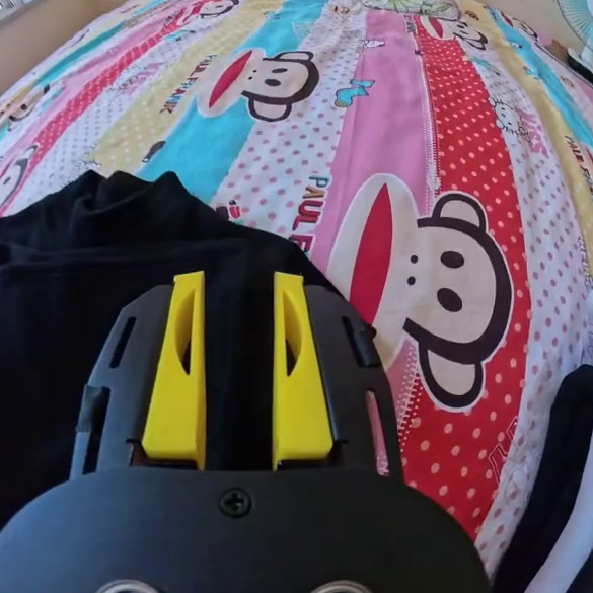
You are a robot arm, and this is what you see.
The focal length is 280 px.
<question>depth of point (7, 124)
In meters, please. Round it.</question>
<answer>roughly 0.42 meters</answer>
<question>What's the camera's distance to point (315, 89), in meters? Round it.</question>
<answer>roughly 0.38 meters</answer>
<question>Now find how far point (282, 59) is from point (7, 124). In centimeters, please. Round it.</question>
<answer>roughly 77 centimeters</answer>
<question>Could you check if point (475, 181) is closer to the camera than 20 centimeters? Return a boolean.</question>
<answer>false</answer>
